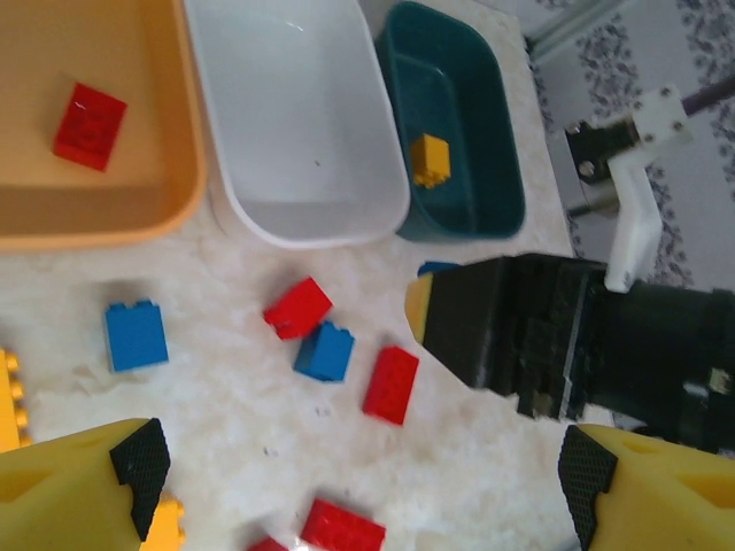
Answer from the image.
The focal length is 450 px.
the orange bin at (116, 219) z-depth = 31.1cm
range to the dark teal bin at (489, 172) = 51.2cm
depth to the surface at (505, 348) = 19.3cm
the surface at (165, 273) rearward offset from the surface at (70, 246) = 8.8cm
